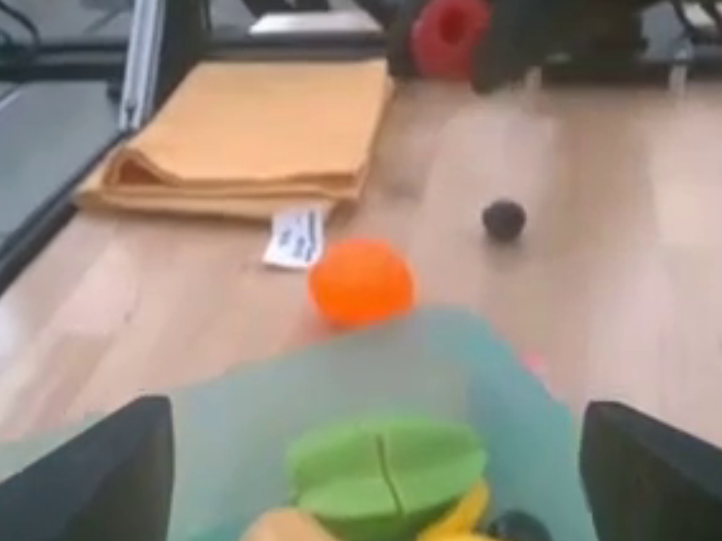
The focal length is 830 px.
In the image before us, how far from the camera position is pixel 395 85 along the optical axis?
67.1 cm

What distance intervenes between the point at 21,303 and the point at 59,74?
38.1 cm

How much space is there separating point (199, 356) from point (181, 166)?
17.8cm

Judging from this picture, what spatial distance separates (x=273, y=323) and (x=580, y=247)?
0.180 metres

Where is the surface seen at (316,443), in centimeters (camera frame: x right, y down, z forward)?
(-1.7, 6.5, 30.6)

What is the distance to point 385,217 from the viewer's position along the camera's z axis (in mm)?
516

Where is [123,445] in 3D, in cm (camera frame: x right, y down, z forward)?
(-2.6, 1.9, 8.7)

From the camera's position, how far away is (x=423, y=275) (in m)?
0.462

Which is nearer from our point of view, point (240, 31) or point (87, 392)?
point (87, 392)

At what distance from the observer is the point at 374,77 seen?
653 millimetres

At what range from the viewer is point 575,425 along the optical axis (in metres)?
0.275

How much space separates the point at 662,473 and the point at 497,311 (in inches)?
13.63

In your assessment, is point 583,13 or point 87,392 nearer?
point 583,13

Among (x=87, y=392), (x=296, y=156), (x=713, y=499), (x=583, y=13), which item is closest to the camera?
(x=713, y=499)

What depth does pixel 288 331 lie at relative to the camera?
0.427 m

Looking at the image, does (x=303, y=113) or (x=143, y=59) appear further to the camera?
(x=143, y=59)

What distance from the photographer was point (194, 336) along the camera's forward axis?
1.402 ft

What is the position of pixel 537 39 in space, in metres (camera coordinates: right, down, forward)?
(0.048, -0.064, 0.235)

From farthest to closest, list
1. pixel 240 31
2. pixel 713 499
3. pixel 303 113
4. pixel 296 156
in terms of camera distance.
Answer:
pixel 240 31
pixel 303 113
pixel 296 156
pixel 713 499

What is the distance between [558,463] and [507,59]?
0.462 feet

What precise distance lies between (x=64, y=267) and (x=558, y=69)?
40.9cm

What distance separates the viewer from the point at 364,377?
1.063ft

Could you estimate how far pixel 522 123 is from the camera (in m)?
0.618
